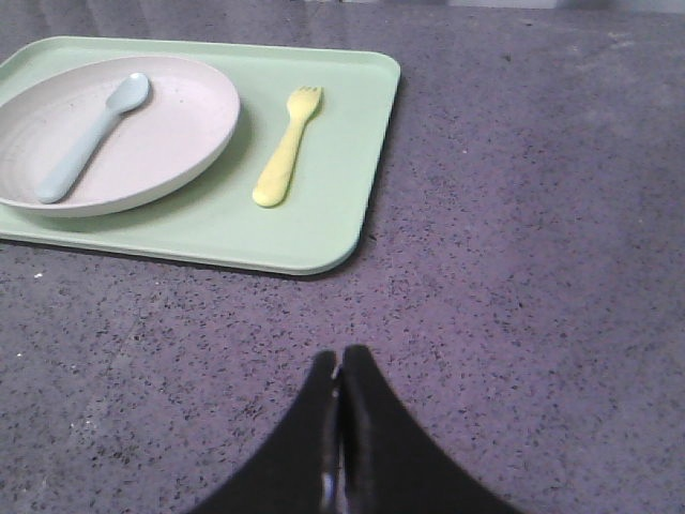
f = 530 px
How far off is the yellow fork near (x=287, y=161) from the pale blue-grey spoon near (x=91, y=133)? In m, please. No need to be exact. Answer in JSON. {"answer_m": 0.16}
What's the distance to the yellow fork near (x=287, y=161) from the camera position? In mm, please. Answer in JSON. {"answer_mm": 393}
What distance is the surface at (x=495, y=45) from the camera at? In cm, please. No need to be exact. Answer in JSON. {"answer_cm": 51}
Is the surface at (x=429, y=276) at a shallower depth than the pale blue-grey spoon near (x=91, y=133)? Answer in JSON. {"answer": true}
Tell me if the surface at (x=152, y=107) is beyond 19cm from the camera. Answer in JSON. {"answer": true}
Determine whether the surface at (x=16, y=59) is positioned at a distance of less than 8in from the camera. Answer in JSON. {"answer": false}
